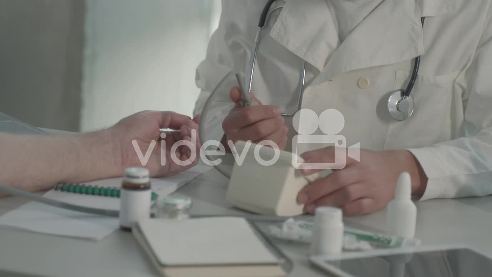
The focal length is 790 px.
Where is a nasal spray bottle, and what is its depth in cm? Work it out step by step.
Position in the image: (402, 210)
Edges: (400, 236), (404, 172)
Apparent size = sqrt((404 - 400)^2 + (236 - 172)^2) = 64 px
Actual size ≈ 7.4 cm
Depth = focal length * actual size / apparent size = 790 * 7.4 / 64 = 91.3 cm
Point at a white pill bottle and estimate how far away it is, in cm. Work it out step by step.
Position in the image: (135, 197)
Edges: (129, 230), (139, 167)
Apparent size = sqrt((139 - 129)^2 + (230 - 167)^2) = 64 px
Actual size ≈ 7.1 cm
Depth = focal length * actual size / apparent size = 790 * 7.1 / 64 = 87.6 cm
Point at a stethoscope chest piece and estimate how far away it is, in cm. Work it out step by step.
Position in the image: (400, 105)
Edges: (397, 90), (402, 120)
Apparent size = sqrt((402 - 397)^2 + (120 - 90)^2) = 30 px
Actual size ≈ 5.0 cm
Depth = focal length * actual size / apparent size = 790 * 5.0 / 30 = 131.7 cm
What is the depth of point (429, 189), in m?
1.125
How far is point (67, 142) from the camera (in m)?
1.113
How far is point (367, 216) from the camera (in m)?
1.038
